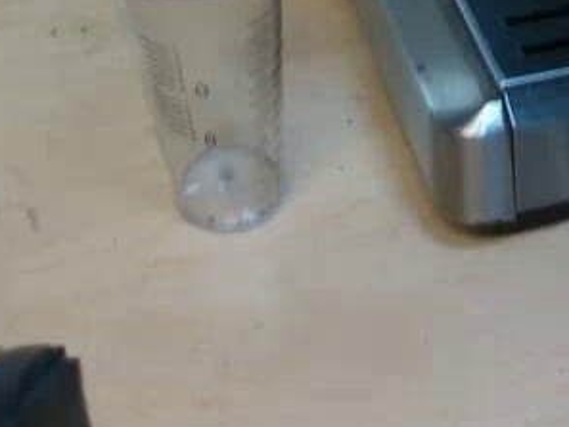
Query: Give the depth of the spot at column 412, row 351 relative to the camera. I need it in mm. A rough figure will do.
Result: 377 mm
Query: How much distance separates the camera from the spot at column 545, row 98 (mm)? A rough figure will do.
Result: 367 mm
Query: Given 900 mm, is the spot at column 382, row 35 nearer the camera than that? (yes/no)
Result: yes
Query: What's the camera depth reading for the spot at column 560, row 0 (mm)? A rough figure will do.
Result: 395 mm
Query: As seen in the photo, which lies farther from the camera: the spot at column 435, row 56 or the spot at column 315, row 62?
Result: the spot at column 315, row 62
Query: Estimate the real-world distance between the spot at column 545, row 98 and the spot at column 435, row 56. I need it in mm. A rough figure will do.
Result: 41 mm
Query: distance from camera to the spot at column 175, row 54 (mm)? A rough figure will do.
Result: 347 mm
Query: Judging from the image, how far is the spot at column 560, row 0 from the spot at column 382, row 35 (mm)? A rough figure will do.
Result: 66 mm
